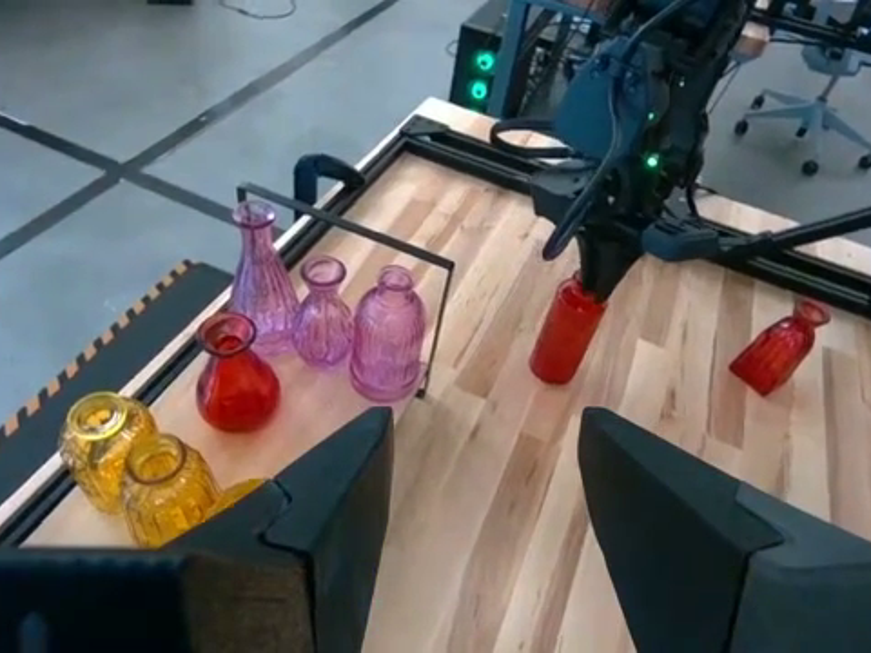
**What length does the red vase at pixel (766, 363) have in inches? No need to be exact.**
4 in

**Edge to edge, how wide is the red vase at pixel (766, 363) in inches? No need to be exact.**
2 in

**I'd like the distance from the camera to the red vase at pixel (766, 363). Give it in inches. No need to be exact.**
26 in

